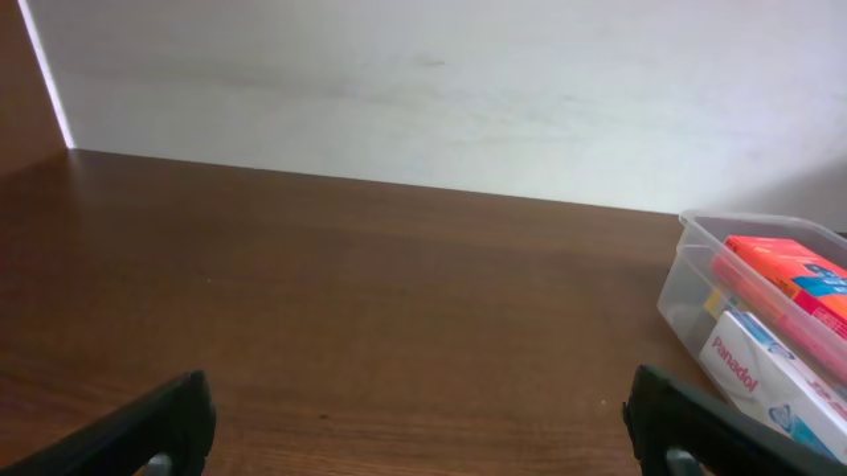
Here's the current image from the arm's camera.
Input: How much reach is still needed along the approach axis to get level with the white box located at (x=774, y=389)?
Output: Roughly 14.5 cm.
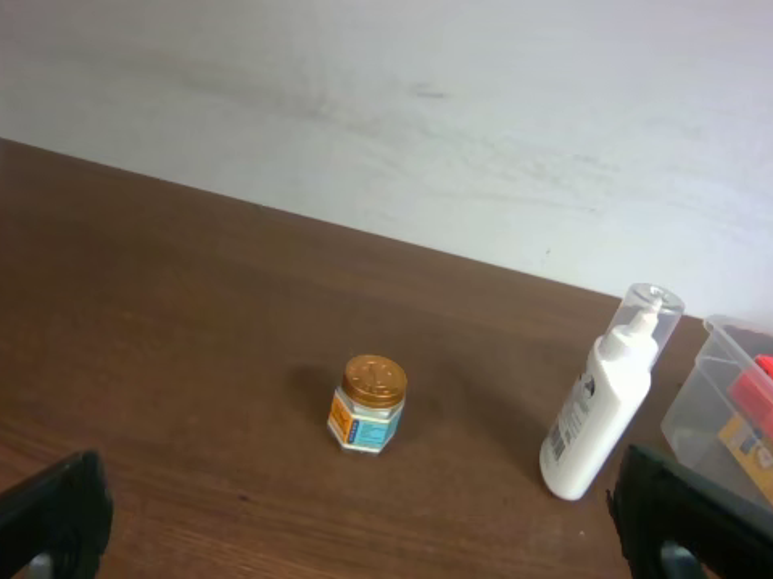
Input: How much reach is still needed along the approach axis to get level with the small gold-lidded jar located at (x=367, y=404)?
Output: Roughly 17.2 cm.
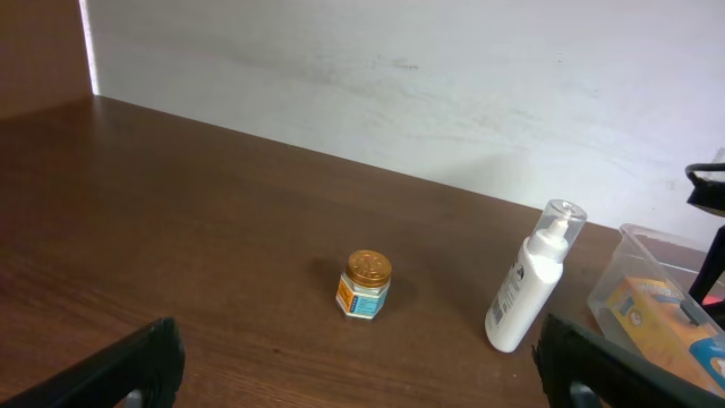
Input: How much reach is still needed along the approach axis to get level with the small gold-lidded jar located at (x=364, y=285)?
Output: Roughly 17.2 cm.
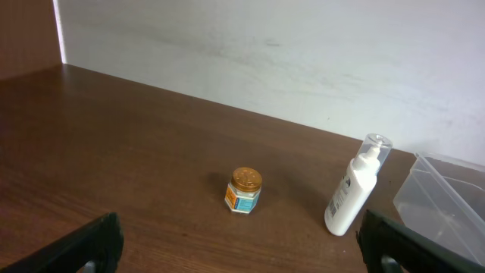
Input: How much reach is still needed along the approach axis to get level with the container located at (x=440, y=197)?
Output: Roughly 17.2 cm.
